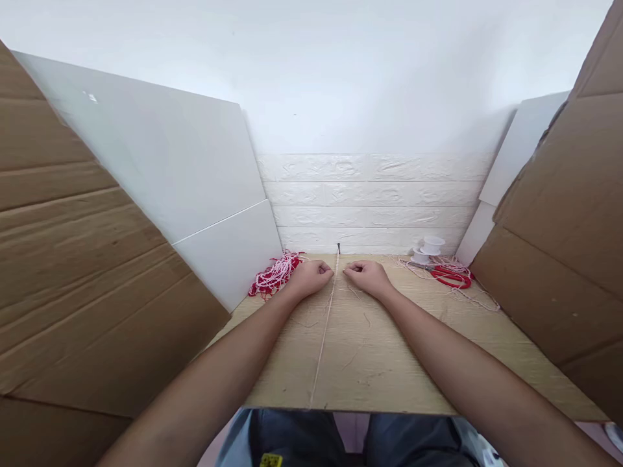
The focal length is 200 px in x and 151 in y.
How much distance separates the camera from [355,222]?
50.7 centimetres

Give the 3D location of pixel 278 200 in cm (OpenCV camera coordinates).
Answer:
(-7.3, -10.4, 50.9)

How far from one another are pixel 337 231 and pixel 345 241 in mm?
47

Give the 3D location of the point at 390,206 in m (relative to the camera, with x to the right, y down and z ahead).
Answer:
(0.189, -0.085, 0.460)

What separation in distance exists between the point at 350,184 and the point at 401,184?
0.112 m

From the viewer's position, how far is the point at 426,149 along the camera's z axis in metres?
0.368

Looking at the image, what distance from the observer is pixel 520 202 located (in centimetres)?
28.6

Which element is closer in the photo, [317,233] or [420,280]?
[420,280]

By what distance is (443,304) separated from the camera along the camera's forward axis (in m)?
0.373

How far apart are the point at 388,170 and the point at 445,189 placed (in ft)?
0.466

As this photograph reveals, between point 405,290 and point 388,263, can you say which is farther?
point 388,263

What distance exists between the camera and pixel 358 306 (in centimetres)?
39.9

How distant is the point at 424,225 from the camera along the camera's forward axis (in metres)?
0.476

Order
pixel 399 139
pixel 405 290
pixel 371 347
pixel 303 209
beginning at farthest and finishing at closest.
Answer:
1. pixel 303 209
2. pixel 405 290
3. pixel 399 139
4. pixel 371 347

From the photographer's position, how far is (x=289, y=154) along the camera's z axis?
429 millimetres

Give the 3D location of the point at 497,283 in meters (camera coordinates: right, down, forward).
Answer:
(0.372, 0.133, 0.353)

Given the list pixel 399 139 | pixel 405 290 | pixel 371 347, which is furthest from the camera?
pixel 405 290

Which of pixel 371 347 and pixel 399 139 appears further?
pixel 399 139

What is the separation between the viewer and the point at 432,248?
0.472 m

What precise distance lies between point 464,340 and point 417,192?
36.7cm

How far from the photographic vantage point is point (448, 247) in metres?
0.500

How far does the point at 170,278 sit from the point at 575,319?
1.784 ft

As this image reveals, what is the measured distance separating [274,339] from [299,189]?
0.385 metres
